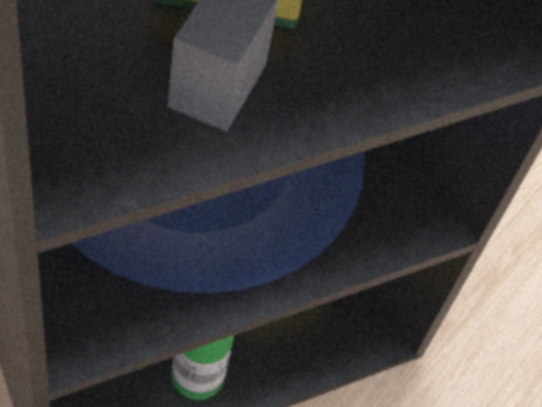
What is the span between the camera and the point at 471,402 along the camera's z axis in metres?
0.940

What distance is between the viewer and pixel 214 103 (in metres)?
0.565

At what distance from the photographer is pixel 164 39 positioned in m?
0.610

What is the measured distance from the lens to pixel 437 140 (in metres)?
0.796

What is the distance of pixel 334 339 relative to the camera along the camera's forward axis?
0.942 meters

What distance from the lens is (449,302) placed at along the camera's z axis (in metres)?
0.868

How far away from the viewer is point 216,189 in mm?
562

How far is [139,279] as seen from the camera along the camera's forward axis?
2.358 ft
